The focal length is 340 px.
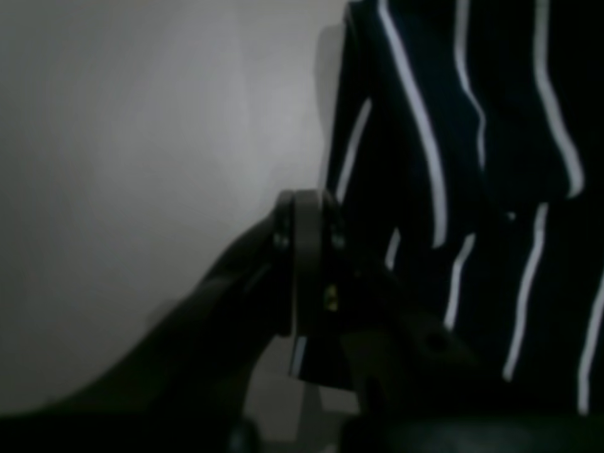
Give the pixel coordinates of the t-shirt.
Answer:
(525,189)

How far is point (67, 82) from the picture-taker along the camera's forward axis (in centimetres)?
17.8

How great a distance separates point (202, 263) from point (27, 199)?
0.108 metres

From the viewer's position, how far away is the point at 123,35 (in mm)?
171

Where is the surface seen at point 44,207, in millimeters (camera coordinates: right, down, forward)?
(-134, -10, 178)

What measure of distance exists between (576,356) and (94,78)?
0.822 feet

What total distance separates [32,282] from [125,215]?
6.6cm

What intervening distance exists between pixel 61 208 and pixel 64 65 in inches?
2.95

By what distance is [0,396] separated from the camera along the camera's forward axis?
181mm

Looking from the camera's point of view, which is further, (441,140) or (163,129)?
(163,129)

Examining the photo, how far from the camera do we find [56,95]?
0.179 m

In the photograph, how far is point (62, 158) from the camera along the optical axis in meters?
0.176

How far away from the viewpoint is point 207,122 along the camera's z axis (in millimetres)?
157

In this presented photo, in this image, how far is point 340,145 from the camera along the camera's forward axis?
0.457ft

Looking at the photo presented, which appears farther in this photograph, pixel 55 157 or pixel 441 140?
pixel 55 157

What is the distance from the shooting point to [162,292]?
160mm

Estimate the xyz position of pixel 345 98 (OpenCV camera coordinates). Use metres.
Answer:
(0.018, -0.052, 0.140)

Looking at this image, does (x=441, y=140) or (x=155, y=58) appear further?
(x=155, y=58)
